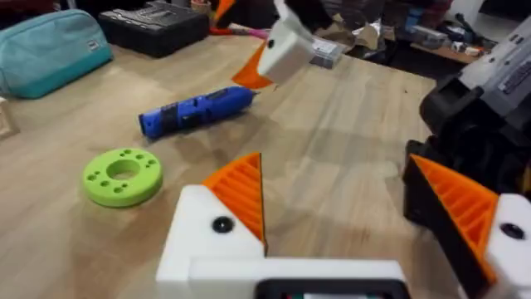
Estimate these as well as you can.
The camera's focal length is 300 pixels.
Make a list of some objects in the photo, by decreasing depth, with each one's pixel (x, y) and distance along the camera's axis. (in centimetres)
black plastic case: [158, 30]; 65.7 cm
teal pencil case: [39, 56]; 49.2 cm
blue electric screwdriver: [196, 111]; 47.4 cm
green round disc: [119, 178]; 38.1 cm

